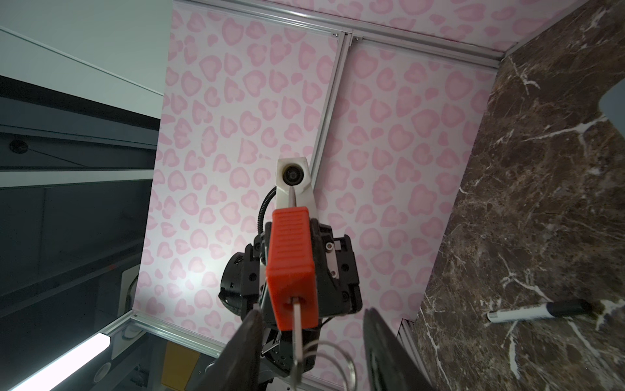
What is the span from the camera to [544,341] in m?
0.282

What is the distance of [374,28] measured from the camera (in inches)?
22.99

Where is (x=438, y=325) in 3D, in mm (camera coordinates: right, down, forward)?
(297, 281, 510)

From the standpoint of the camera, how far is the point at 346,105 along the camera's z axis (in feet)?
2.143

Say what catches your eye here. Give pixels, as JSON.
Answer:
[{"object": "wire ring", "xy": [335, 359]}, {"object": "key", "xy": [298, 333]}]

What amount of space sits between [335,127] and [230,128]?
33.9 centimetres

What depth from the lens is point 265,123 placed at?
69.1 cm

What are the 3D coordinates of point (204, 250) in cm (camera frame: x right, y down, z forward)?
(-37.0, 17.4, 76.1)

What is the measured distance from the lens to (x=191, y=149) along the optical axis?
730 millimetres

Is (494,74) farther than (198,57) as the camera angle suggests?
No

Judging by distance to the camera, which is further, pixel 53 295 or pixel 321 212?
pixel 53 295

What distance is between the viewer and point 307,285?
9.3 centimetres

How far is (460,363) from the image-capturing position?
0.414 m

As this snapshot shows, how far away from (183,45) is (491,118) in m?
0.889

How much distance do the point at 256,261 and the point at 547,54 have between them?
1.955 feet

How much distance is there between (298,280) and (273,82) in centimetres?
69.3

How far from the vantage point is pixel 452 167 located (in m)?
0.631

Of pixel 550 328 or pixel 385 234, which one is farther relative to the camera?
pixel 385 234
